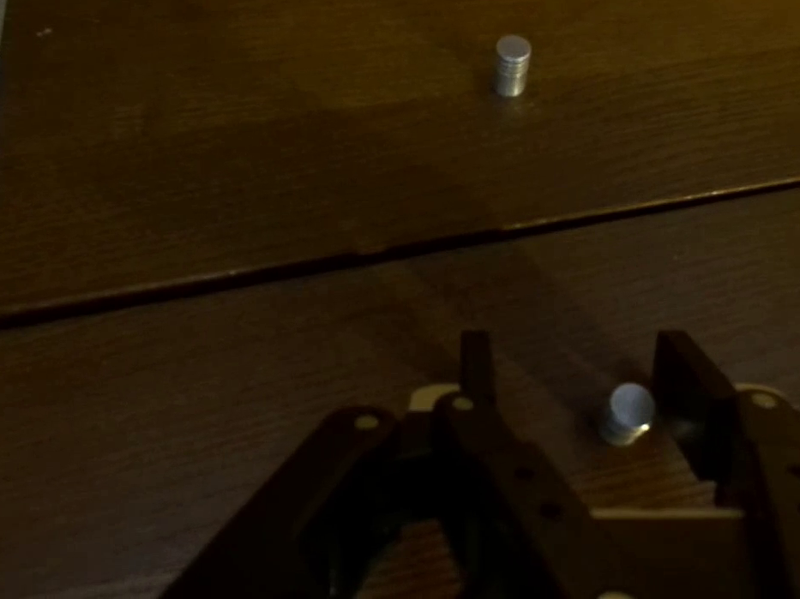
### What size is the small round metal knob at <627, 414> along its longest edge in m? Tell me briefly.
Best guess, 0.017 metres.

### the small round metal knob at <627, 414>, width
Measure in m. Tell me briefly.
Around 0.012 metres, I'd say.

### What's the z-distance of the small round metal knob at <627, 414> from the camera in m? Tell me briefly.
0.151 metres from the camera.

